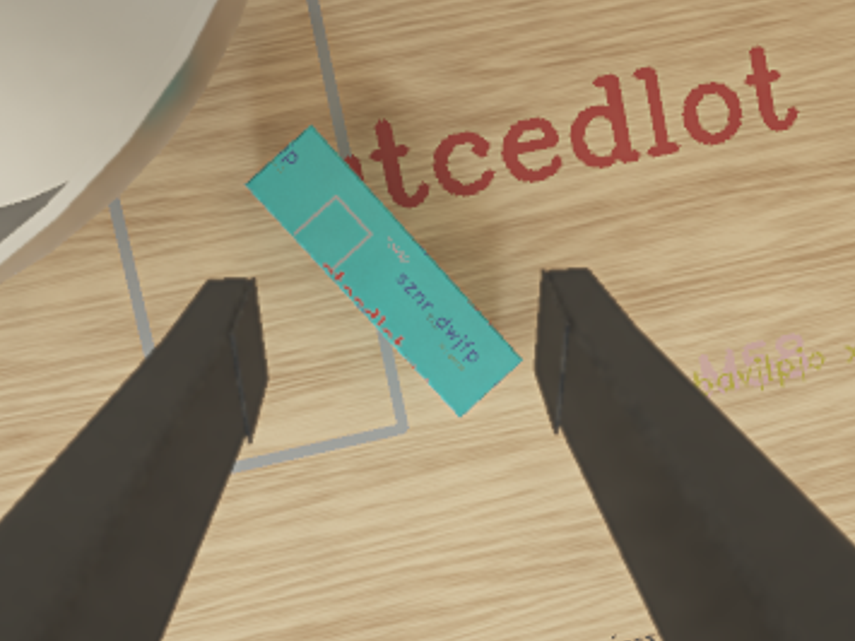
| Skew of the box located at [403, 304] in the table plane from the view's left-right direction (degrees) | 48 |
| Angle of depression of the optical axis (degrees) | 80 |
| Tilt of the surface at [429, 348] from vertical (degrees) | 90 |
